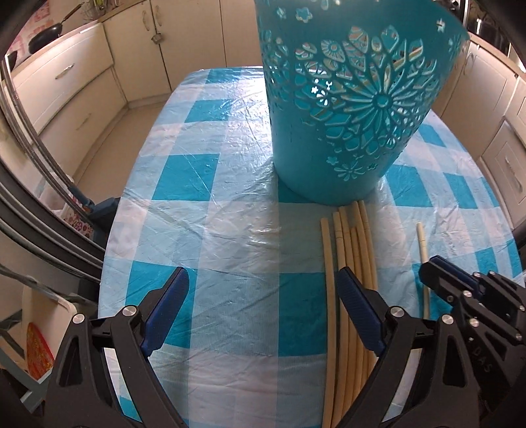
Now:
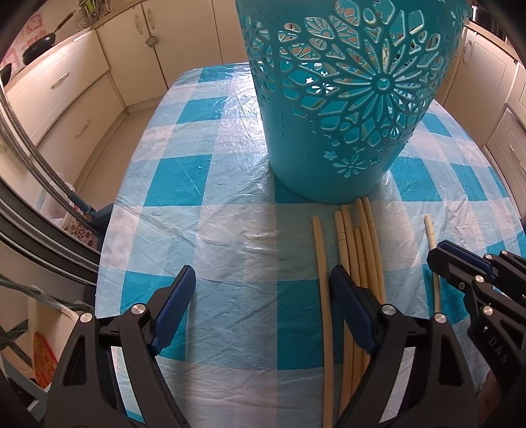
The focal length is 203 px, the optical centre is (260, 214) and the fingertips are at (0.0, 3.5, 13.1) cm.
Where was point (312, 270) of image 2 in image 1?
[310, 264]
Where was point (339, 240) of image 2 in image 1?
[337, 238]
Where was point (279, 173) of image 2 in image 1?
[283, 175]
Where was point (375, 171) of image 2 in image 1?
[371, 176]
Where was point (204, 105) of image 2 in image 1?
[211, 106]
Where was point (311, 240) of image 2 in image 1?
[310, 237]
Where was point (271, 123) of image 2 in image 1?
[280, 129]
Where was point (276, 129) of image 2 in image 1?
[285, 134]
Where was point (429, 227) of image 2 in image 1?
[421, 234]
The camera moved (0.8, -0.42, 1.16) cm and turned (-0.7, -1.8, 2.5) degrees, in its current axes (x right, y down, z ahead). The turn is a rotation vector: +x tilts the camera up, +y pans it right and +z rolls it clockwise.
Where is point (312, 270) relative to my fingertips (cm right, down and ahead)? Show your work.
Match in image 1: (310, 264)
Lens distortion: small
Corrected for the turn = (310, 264) rotated by (0.7, 1.8, -2.5) degrees = (319, 259)
Parallax in y = 259 − 270 = -11 px
Pixels from centre = 259 − 214 = 45 px
Depth = (focal length × move down − pixels from centre × move ahead) ÷ parallax = (203 × (-0.42) − 45 × 1.16) ÷ (-11) = (-85.26 − 52.2) ÷ (-11) = -137.46 ÷ (-11) = 12.5 cm
Right of the camera ≈ 3.3 cm
Down from the camera ≈ 3.6 cm
Offset = (right, down, depth) − fingertips = (3.3, 3.6, 12.5) − (0.0, 3.5, 13.1) = (3.3, 0.1, -0.6) cm
Would the fingertips close on that exact spot? maybe
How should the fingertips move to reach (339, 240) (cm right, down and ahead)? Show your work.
Match in image 1: (337, 238)
Lens distortion: small
Corrected for the turn = (337, 238) rotated by (0.7, 1.8, -2.5) degrees = (345, 232)
Parallax in y = 232 − 240 = -8 px, too small to triangulate
Depth by eye ≈ 12.8 cm
Right of the camera ≈ 5.3 cm
Down from the camera ≈ 1.8 cm
Offset = (right, down, depth) − fingertips = (5.3, 1.8, 12.8) − (0.0, 3.5, 13.1) = (5.3, -1.7, -0.3) cm
Would the fingertips close on that exact spot? no
